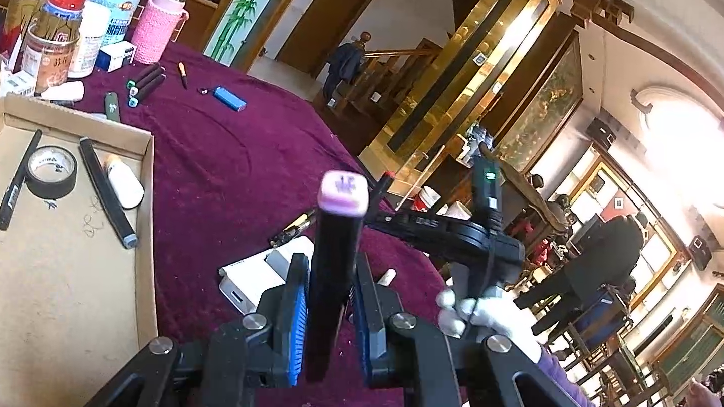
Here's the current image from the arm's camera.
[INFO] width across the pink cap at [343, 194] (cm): 1.3
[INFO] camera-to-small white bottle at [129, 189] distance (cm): 23.9
